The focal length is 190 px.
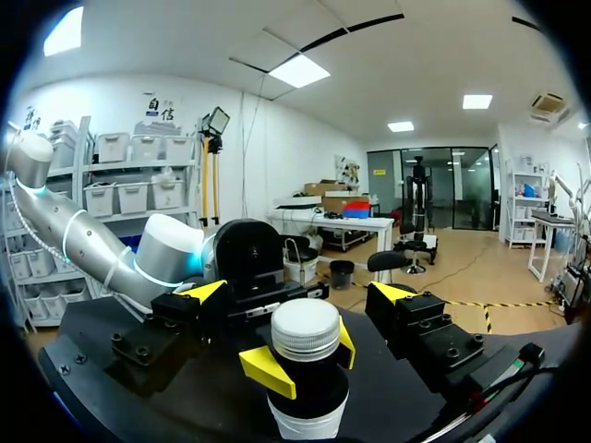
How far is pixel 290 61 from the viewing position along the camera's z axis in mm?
1606

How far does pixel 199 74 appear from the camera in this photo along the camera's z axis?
1.62 meters

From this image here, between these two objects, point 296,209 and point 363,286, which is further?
point 296,209

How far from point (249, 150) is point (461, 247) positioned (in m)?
3.77

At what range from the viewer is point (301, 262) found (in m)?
1.77

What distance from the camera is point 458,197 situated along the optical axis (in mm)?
3575

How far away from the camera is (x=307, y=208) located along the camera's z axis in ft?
7.53

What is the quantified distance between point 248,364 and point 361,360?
0.24 meters

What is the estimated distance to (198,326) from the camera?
2.76 inches

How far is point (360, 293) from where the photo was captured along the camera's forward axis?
5.876 feet

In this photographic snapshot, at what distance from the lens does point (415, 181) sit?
2.38 meters

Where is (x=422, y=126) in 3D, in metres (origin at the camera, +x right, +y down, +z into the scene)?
(2.663, -2.081, 3.283)

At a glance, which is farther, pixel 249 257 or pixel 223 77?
pixel 223 77

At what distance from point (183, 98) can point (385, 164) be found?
15.777 ft

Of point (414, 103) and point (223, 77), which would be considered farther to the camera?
point (414, 103)

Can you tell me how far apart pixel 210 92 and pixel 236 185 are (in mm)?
1312

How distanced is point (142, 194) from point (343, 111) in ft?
10.96

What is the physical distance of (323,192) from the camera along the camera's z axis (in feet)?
10.23

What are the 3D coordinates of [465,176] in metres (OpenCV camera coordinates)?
(3.985, -1.090, 3.347)

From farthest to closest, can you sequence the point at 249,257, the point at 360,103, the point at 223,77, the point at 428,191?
the point at 360,103 > the point at 428,191 > the point at 223,77 > the point at 249,257

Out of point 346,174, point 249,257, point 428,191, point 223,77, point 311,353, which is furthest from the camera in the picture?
point 346,174

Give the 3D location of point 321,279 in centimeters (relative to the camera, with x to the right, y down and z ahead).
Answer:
(23.9, 65.6, 215.3)

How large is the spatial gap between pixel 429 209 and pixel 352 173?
225.8 centimetres
